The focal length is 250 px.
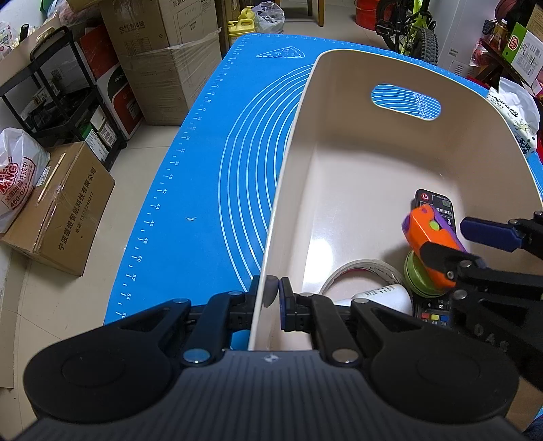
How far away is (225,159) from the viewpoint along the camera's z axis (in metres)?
0.28

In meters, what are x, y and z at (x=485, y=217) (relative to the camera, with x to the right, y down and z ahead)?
(0.214, -0.003, 0.189)

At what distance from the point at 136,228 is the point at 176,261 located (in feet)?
0.21

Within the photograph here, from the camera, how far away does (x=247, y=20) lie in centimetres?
103.1

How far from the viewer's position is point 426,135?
0.24 m

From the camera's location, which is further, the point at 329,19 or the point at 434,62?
the point at 329,19

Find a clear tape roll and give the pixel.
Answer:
(359, 267)

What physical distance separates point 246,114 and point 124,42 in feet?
2.34

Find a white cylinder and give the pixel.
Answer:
(387, 299)

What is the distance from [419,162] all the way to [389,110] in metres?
0.08

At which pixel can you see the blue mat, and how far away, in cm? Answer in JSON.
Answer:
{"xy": [203, 203], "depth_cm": 25.0}

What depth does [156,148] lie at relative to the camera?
891 mm

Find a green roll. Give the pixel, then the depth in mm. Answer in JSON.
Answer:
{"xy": [421, 281], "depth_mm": 170}

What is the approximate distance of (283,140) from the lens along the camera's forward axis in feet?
0.94

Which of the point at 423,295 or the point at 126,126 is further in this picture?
the point at 126,126

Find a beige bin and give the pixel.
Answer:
[299,112]

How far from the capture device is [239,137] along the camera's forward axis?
291mm

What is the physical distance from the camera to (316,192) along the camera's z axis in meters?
0.25

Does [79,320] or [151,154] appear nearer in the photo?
[79,320]

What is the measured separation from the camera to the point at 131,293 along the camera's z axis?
0.680 feet

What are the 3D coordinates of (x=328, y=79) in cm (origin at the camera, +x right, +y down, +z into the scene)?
(5.2, -13.2, 20.7)

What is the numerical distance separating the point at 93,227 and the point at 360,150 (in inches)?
33.53
